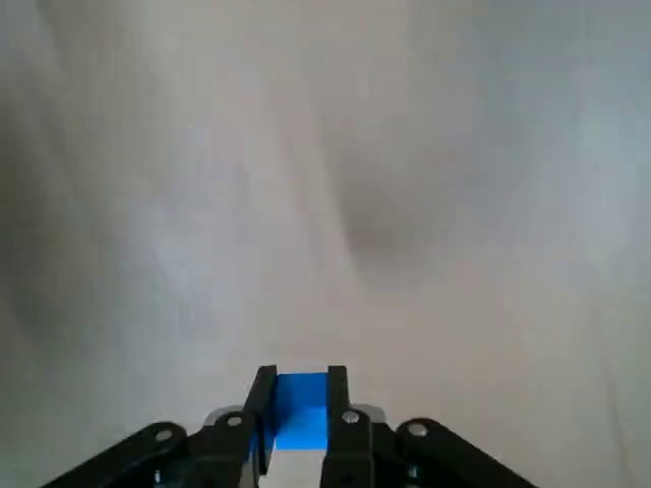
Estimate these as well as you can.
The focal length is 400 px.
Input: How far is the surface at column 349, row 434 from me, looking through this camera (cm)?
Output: About 10.1 cm.
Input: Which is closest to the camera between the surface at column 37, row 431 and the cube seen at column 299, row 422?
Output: The cube seen at column 299, row 422 is nearer.
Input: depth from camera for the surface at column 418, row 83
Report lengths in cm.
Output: I'd estimate 21.4 cm.
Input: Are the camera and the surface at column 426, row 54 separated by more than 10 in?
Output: nope
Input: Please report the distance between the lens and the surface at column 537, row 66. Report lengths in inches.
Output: Roughly 8.4 in.
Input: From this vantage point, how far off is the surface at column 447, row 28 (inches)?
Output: 8.2 in from the camera.
